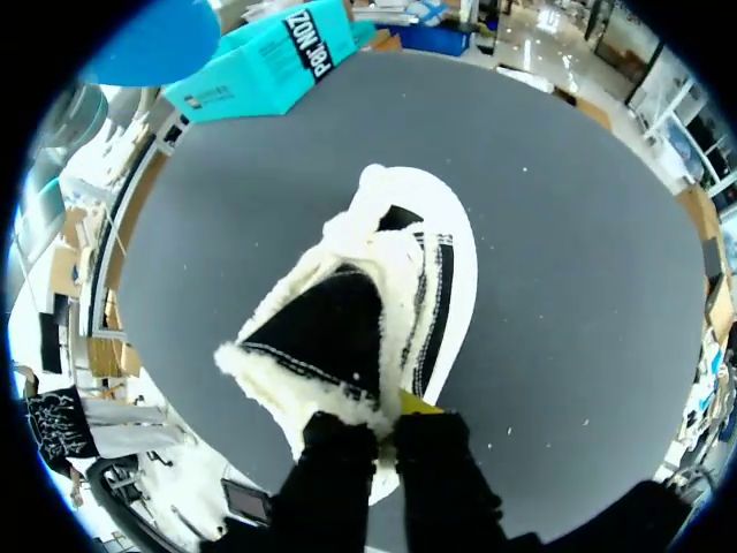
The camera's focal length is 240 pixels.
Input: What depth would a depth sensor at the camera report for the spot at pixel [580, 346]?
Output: 17.3 centimeters
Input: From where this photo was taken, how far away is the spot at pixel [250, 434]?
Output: 20.8 centimeters
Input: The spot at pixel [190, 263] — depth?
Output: 25.5 centimeters
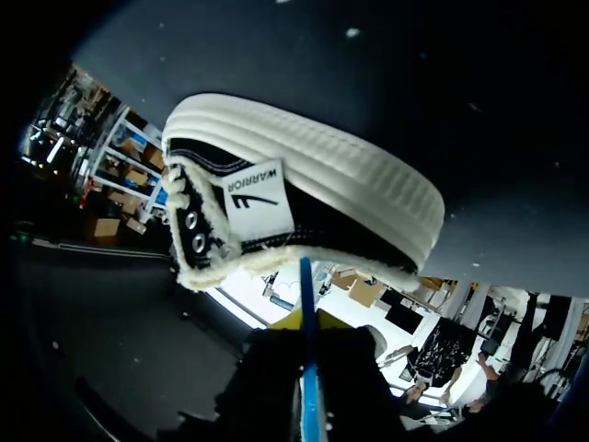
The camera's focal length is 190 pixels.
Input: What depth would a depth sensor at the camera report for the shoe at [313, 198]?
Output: 8.5 centimeters
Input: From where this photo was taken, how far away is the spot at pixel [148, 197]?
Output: 214.4 centimeters
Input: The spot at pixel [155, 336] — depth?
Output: 223.8 centimeters
